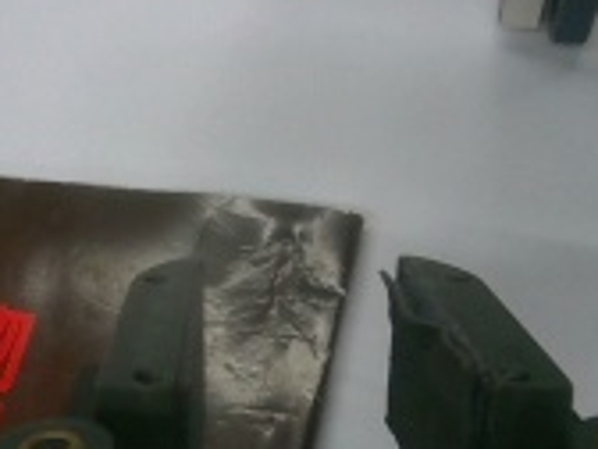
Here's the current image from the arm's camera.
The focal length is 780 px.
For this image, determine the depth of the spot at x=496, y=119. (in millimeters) Approximately 151 mm.
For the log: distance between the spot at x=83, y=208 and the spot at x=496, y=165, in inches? Approximately 3 in.
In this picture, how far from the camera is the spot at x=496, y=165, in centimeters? Approximately 15 cm.
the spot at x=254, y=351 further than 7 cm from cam Yes.
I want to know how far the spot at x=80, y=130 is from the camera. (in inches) Approximately 7 in.
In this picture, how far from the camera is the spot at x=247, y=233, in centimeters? Approximately 15 cm.
